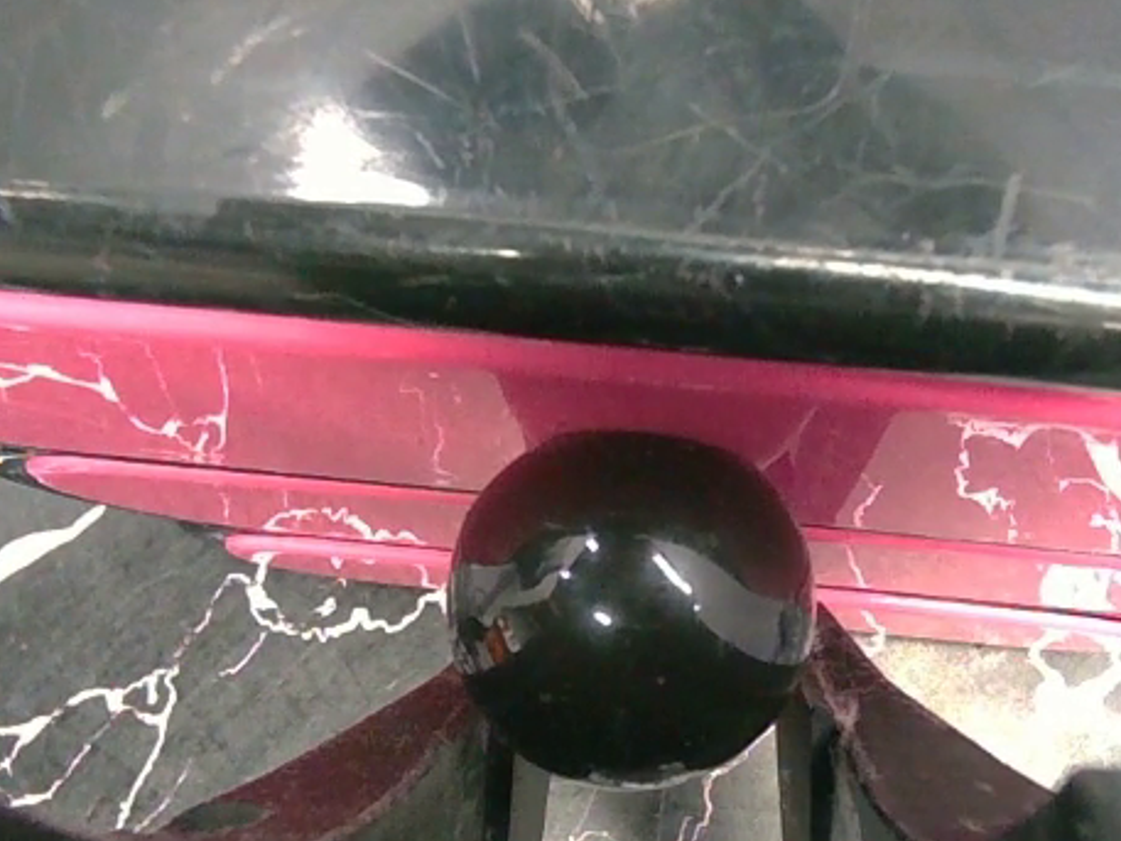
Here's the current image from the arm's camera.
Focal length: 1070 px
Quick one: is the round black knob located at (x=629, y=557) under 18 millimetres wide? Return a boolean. false
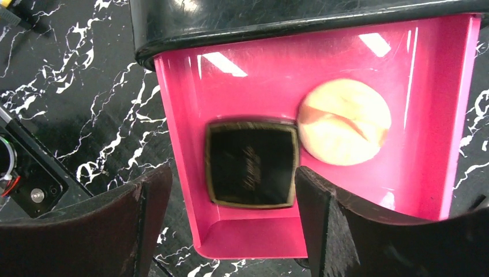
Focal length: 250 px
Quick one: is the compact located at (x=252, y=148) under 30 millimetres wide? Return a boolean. false
